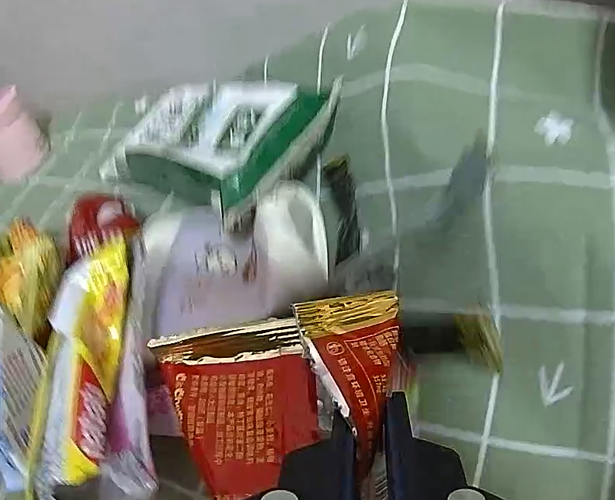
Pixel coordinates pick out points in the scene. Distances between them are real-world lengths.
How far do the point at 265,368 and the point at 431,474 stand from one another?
53 millimetres

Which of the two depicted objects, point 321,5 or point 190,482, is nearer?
point 190,482

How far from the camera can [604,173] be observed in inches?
5.70

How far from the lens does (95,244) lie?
20.4cm

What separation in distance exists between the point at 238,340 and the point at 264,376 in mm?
12

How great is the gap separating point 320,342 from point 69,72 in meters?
0.360

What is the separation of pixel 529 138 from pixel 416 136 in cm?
4.5

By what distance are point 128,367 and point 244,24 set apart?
22.2 cm

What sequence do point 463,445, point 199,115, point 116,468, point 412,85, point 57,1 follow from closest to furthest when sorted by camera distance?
point 116,468, point 463,445, point 412,85, point 199,115, point 57,1

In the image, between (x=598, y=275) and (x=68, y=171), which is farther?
(x=68, y=171)

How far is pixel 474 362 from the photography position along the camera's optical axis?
164 millimetres

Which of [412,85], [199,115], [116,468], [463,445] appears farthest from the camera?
[199,115]

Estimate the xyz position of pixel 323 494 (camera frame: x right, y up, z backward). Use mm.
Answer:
(2, -44, -80)

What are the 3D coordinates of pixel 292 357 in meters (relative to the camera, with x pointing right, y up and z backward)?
(-0.004, -0.027, -0.122)

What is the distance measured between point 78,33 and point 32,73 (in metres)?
0.087

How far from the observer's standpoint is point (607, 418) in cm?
12.7

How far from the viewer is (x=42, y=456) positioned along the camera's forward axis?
0.404 ft

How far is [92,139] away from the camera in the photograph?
34.2cm

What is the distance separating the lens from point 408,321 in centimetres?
18.2

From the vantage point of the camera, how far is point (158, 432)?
0.514 ft

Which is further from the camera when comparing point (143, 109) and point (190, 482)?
point (143, 109)

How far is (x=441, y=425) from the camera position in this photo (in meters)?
0.157

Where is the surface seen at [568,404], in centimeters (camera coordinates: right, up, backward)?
(8.6, -5.1, -13.8)
